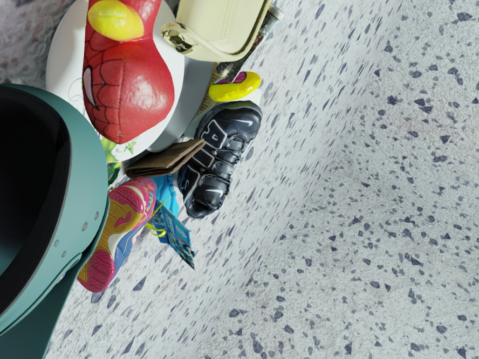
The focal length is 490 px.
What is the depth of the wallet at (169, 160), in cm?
84.7
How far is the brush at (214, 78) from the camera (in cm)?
93.2
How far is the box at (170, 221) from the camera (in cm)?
98.0
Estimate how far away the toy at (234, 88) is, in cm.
85.7
